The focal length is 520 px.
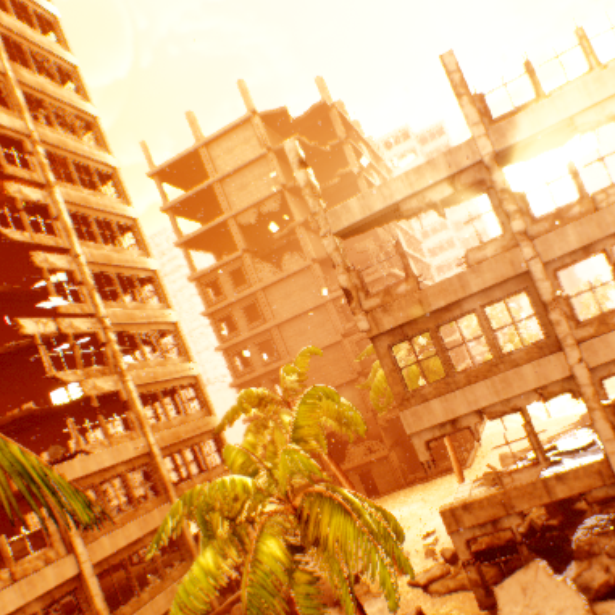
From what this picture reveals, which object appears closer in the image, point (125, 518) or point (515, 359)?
point (515, 359)

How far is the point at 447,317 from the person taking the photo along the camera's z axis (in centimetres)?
1403

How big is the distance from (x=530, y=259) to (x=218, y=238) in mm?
36134

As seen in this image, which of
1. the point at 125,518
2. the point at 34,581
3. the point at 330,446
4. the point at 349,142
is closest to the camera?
the point at 34,581

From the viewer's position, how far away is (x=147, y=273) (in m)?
28.9

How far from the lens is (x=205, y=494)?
9.33 m

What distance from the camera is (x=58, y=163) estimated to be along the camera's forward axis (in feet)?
88.6

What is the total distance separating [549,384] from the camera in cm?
1286

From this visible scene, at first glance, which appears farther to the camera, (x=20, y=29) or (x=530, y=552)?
(x=20, y=29)

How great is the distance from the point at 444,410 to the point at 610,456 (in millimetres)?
4463

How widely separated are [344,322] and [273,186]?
12.0m

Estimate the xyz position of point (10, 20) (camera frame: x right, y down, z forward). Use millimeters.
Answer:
(-13697, -13470, 28406)

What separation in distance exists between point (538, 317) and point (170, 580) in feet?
58.3

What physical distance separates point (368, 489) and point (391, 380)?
97.8ft

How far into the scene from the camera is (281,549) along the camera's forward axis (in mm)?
9021

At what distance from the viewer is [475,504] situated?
13.5 m

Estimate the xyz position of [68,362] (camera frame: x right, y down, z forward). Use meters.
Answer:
(-12.49, 3.14, 30.05)

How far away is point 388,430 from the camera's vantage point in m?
39.2

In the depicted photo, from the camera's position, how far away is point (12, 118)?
25.4 meters

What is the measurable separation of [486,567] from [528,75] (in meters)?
16.0

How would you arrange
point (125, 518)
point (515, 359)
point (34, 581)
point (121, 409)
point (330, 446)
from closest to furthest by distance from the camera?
point (515, 359) < point (34, 581) < point (125, 518) < point (121, 409) < point (330, 446)

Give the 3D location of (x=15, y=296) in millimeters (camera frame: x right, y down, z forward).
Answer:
(-13212, -341, 26594)

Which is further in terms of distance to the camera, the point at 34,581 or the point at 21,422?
the point at 21,422
